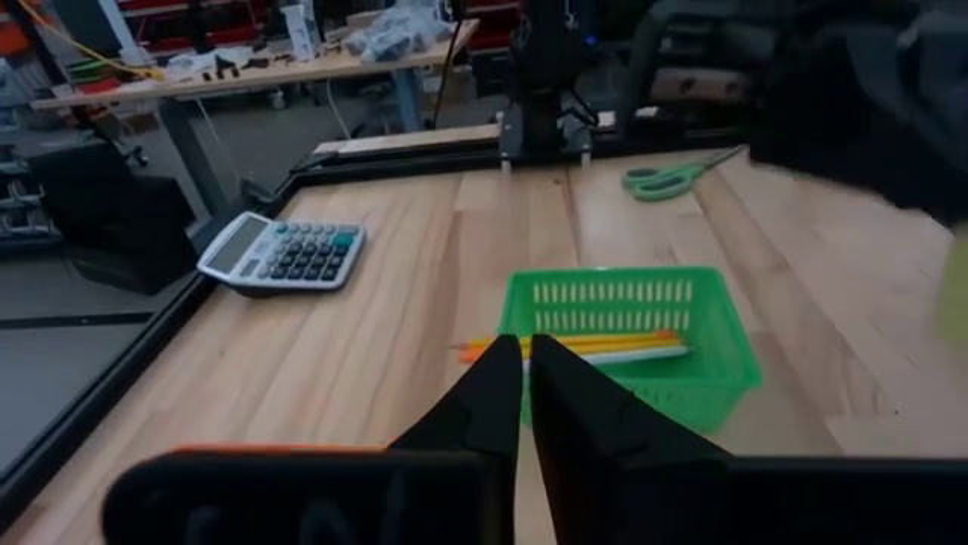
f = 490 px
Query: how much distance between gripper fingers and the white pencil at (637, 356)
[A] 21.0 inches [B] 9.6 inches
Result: B
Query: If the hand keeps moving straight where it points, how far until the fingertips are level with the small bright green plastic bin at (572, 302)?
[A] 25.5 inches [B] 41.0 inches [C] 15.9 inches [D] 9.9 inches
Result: D
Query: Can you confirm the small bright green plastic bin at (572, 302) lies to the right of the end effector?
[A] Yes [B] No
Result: A
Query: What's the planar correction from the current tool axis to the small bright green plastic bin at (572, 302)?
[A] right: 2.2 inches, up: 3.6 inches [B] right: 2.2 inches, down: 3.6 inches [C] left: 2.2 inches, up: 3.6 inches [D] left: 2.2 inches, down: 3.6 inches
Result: B
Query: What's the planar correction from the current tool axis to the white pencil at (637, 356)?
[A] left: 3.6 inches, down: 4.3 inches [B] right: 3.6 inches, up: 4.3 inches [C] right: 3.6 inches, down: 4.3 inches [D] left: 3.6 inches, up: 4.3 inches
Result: C
